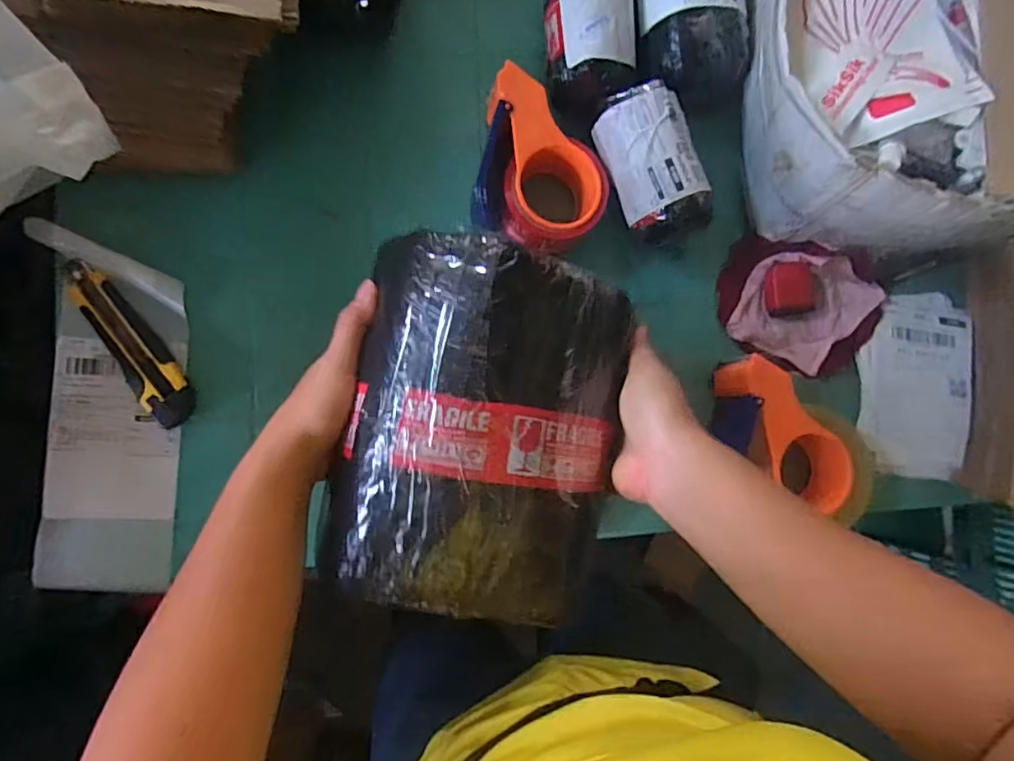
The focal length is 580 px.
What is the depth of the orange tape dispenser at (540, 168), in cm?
53.9
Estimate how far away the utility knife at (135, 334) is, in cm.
48.7
